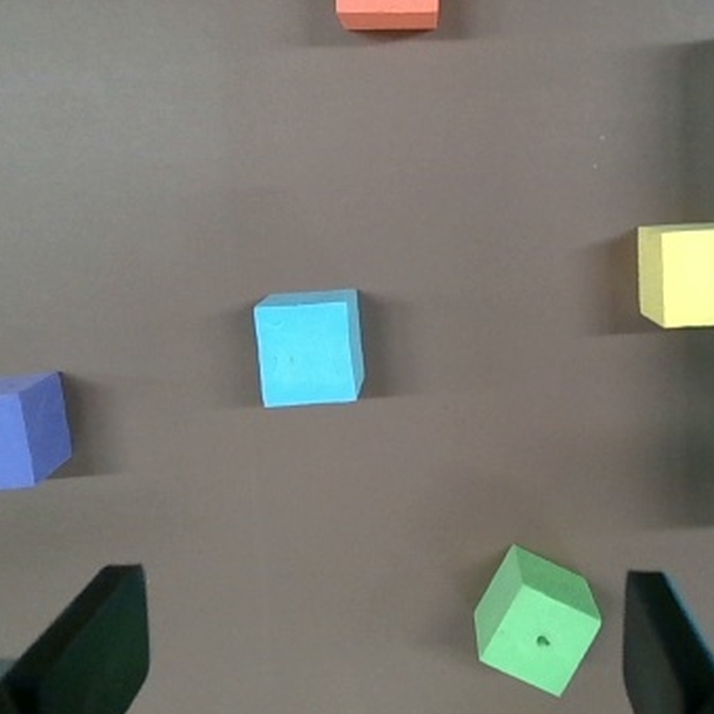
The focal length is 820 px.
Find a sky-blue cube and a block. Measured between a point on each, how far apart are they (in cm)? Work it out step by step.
Sky-blue cube: pixel (307, 332), depth: about 49.7 cm
Block: pixel (536, 616), depth: about 52.2 cm
Gap across the image: about 23.3 cm
Depth gap = 52.2 - 49.7 = 2.5 cm
Straight-line distance = sqrt(gap across the image^2 + depth gap^2) = sqrt(23.3^2 + 2.5^2) = 23.4 cm
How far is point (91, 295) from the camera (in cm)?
54.7
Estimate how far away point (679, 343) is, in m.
0.563
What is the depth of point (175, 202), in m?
0.540
